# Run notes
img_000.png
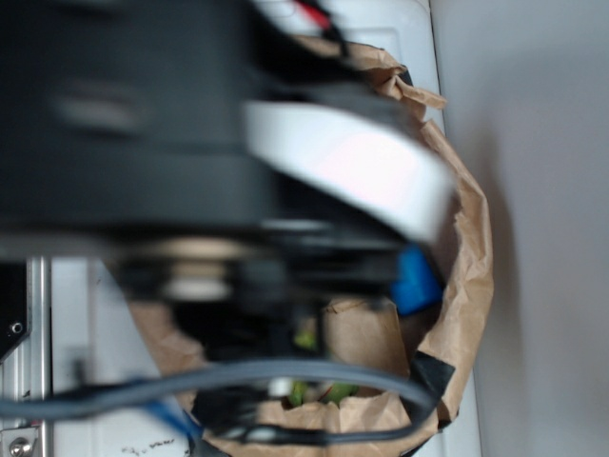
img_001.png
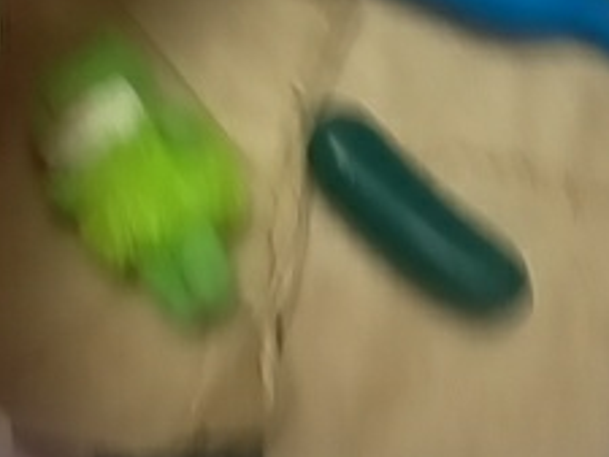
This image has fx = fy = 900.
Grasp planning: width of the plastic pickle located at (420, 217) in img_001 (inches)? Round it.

My estimate is 1 inch.

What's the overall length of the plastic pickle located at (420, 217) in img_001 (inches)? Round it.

3 inches.

